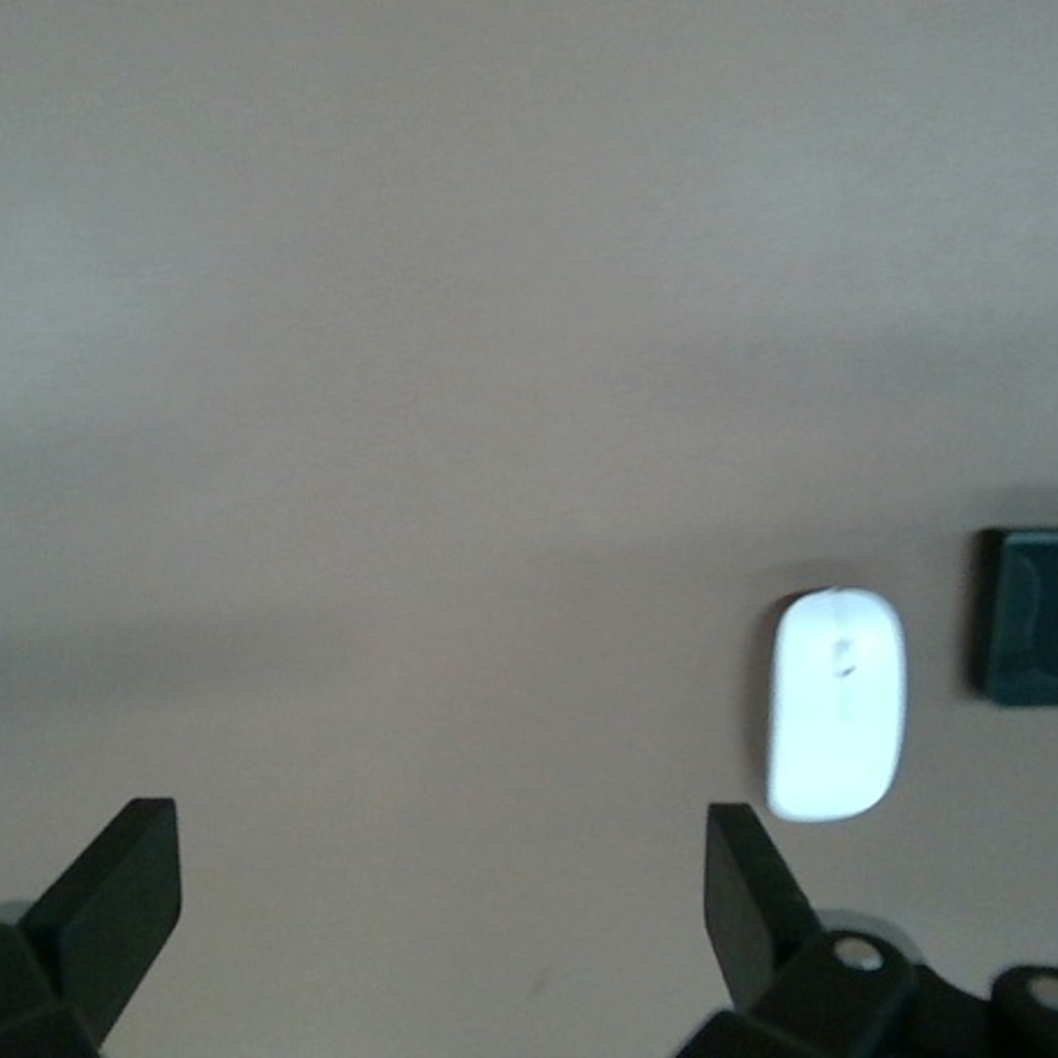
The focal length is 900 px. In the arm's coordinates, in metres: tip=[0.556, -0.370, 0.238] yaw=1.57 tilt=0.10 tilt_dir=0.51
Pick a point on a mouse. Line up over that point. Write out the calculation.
Mouse: at (836, 702)
Where the gripper would land: (448, 559)
Offset right in the image ≈ 0.173 m
Offset up in the image ≈ -0.068 m
Image right, in the arm's axes = (cos(yaw), sin(yaw)) = (cos(1.57), sin(1.57)) = (0.001, 1.000)
Image up, in the arm's axes = (-sin(yaw), cos(yaw)) = (-1.000, 0.001)
Move = offset right × image right + offset up × image up = 0.173 × (0.001, 1.000) + (-0.068) × (-1.000, 0.001) = (0.068, 0.173) m
Target = tip + move = (0.556, -0.370) + (0.068, 0.173) = (0.624, -0.197) m
Distance to move = √(0.068² + 0.173²) = 0.186 m
Lined up before the move (within 0.02 m)? 0.186 ≥ 0.02, so no
